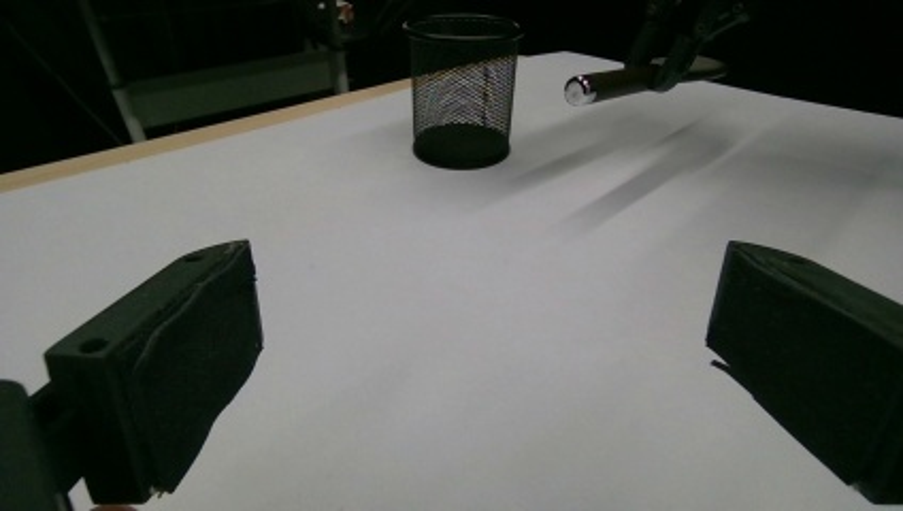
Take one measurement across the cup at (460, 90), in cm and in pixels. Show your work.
Actual size ≈ 7.5 cm
Opposite edges: (414, 90), (512, 90)
Apparent size = 512 - 414 = 98 px
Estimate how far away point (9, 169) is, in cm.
126.7
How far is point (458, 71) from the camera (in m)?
0.327
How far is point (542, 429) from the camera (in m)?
0.185
